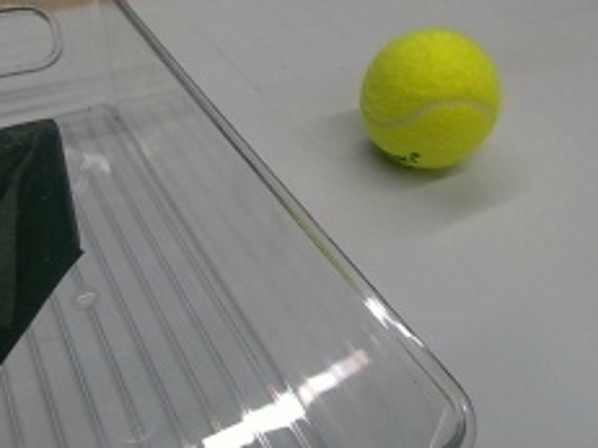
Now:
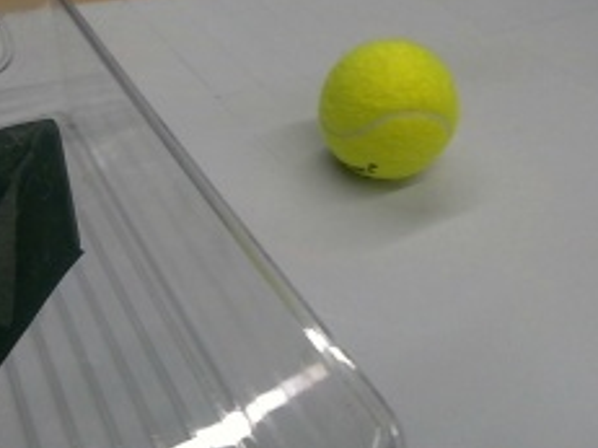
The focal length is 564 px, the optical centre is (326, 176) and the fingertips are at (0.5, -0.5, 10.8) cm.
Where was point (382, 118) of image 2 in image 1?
[426, 106]
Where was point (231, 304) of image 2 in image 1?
[287, 287]
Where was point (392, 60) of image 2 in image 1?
[435, 49]
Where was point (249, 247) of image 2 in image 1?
[311, 229]
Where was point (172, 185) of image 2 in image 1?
[218, 174]
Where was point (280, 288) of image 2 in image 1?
[343, 269]
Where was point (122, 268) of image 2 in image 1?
[172, 254]
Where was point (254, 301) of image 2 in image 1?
[313, 283]
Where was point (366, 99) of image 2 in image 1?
[409, 88]
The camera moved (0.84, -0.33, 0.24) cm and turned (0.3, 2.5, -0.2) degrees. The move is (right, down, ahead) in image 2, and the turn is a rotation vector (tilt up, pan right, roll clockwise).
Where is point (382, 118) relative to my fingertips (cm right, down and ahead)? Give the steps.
In image 1: (426, 106)
Lens distortion: small
With the camera's turn undone = (426, 106) rotated by (-0.3, -2.5, 0.2) degrees = (401, 110)
Shift in x = 401 - 382 = 19 px
Pixels from centre = 401 - 326 = 75 px
Depth = (focal length * move right - pixels from centre * move ahead) / shift = (564 * 0.84 - 75 * 0.24) / 19 = (473.76 - 18) / 19 = 455.76 / 19 = 24.0 cm
Right of the camera = (x - centre x) * depth / focal length = (382 - 326) * 24.0 / 564 = 2.4 cm
Down from the camera = (y - centre y) * depth / focal length = (118 - 176) * 24.0 / 564 = -2.5 cm
Offset = (right, down, depth) - fingertips = (2.4, -2.5, 24.0) - (0.5, -0.5, 10.8) = (1.9, -2.0, 13.2) cm
If I closed now, would that point be between the fingertips? no
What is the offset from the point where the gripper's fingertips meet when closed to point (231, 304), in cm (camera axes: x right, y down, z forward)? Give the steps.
In image 1: (287, 287)
Lens distortion: small
With the camera's turn undone = (287, 287) rotated by (-0.3, -2.5, 0.2) degrees = (262, 290)
Shift in x = 262 - 231 = 31 px
Pixels from centre = 262 - 326 = -64 px
Depth = (focal length * move right - pixels from centre * move ahead) / shift = (564 * 0.84 - (-64) * 0.24) / 31 = (473.76 - (-15.36)) / 31 = 489.12 / 31 = 15.8 cm
Right of the camera = (x - centre x) * depth / focal length = (231 - 326) * 15.8 / 564 = -2.7 cm
Down from the camera = (y - centre y) * depth / focal length = (304 - 176) * 15.8 / 564 = 3.6 cm
Offset = (right, down, depth) - fingertips = (-2.7, 3.6, 15.8) - (0.5, -0.5, 10.8) = (-3.2, 4.1, 5.0) cm
If I closed now, would that point be between the fingertips? no
